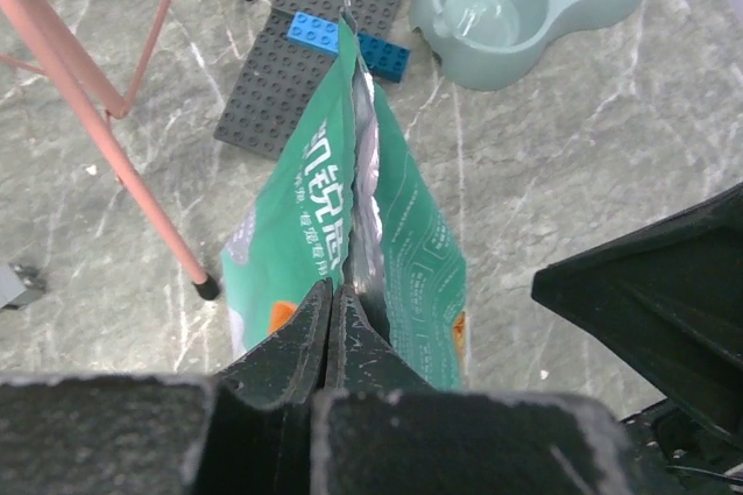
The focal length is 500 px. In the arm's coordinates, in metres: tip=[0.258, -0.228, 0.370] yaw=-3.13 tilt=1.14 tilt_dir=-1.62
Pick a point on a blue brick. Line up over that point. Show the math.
Blue brick: pixel (312, 32)
Spot straight below the gripper: (305, 340)
Error right in the picture ≈ -0.005 m
Error up in the picture ≈ 0.313 m
Picture right, in the arm's axes = (cos(yaw), sin(yaw)) = (cos(-3.13), sin(-3.13)) = (-1.000, -0.012)
Picture up, in the arm's axes = (-sin(yaw), cos(yaw)) = (0.012, -1.000)
Move = error right × picture right + error up × picture up = -0.005 × (-1.000, -0.012) + 0.313 × (0.012, -1.000) = (0.009, -0.313) m
Target = tip + move = (0.258, -0.228) + (0.009, -0.313) = (0.267, -0.541) m
Distance to move = √(0.009² + (-0.313)²) = 0.313 m
Lined up before the move (within 0.02 m)? 0.313 ≥ 0.02, so no
